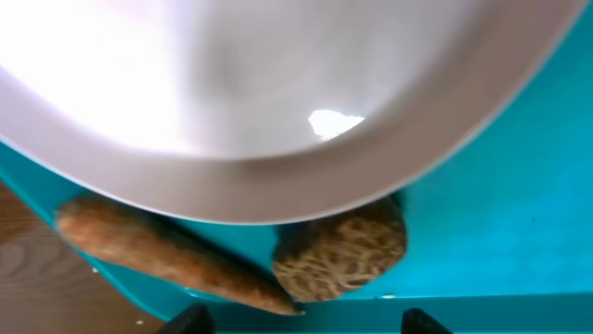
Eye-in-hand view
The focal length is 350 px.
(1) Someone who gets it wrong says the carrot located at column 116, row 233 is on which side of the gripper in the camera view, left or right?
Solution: right
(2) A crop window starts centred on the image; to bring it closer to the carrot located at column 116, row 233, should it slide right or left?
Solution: left
